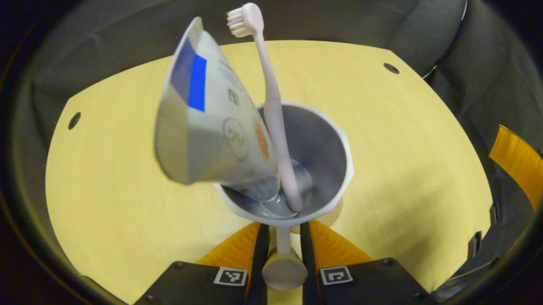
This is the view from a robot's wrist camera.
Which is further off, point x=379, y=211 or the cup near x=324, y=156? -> point x=379, y=211
